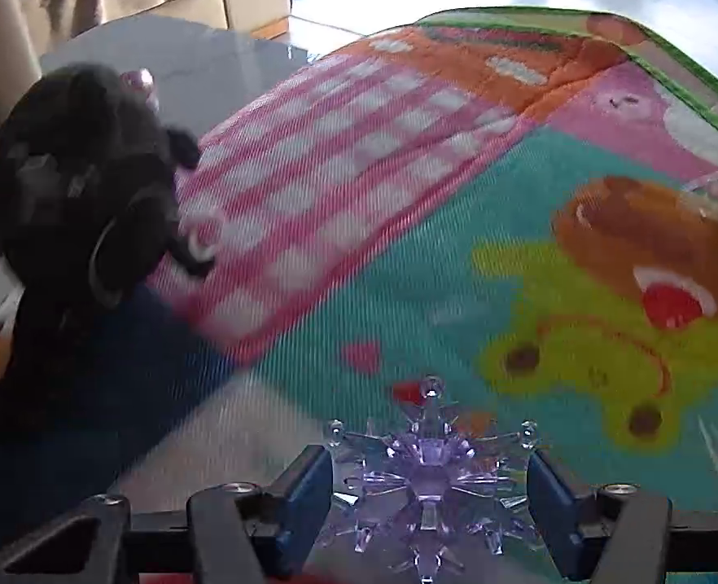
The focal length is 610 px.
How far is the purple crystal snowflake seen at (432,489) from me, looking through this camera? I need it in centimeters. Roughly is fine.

17 centimeters

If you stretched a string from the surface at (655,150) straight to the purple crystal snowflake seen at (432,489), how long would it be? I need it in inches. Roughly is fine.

8 inches

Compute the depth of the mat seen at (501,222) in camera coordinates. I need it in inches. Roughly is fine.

10 inches

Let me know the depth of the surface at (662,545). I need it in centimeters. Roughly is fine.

7 centimeters

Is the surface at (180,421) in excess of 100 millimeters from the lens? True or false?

true

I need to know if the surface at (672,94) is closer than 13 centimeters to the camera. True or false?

false

